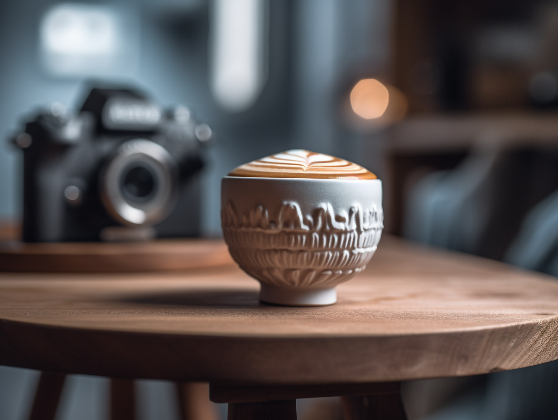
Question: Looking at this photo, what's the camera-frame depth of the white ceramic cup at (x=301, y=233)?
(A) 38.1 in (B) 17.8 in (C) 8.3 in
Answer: B

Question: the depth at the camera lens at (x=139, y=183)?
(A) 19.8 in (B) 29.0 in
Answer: B

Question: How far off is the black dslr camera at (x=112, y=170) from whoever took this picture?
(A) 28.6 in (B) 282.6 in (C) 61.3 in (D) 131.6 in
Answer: A

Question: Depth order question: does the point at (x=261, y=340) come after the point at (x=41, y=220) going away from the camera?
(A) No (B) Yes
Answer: A

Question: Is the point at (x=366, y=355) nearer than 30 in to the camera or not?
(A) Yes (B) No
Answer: A

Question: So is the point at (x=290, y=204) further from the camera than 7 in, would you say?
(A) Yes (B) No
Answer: A

